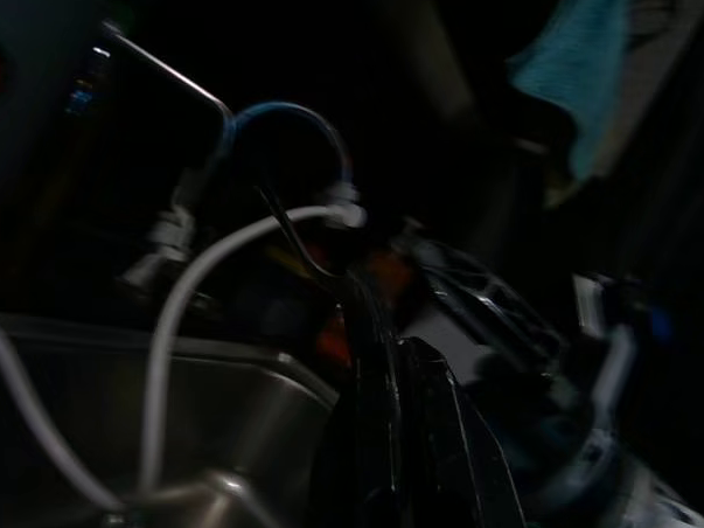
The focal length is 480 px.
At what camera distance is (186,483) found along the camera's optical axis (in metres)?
0.626

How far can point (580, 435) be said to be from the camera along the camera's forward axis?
161 mm

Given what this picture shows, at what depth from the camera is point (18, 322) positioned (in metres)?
0.418

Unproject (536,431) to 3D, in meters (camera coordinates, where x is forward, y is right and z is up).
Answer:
(0.165, 0.065, -0.059)

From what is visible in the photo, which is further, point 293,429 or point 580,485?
point 293,429

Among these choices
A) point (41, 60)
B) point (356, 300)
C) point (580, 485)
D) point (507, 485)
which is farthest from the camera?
point (41, 60)

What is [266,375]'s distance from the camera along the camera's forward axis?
67.4cm

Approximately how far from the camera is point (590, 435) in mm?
161

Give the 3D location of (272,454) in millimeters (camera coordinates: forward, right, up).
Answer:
(675, -112, -270)

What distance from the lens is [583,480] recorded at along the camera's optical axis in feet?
0.516

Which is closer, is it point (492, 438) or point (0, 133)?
point (492, 438)

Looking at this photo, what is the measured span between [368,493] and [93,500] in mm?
414

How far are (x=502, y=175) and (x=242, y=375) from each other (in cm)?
55.2

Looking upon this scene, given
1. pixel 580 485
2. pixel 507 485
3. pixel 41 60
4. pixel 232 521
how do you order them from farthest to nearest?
pixel 232 521 > pixel 41 60 > pixel 580 485 > pixel 507 485

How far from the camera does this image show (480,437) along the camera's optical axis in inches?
3.00

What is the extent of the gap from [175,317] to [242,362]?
284 mm

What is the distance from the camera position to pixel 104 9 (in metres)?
0.323

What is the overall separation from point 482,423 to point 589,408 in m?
0.115

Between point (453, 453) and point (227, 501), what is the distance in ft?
2.211

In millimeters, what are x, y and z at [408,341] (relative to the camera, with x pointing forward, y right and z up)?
(99, 12, -16)

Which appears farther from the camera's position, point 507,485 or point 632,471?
point 632,471

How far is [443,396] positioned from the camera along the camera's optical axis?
0.082 metres
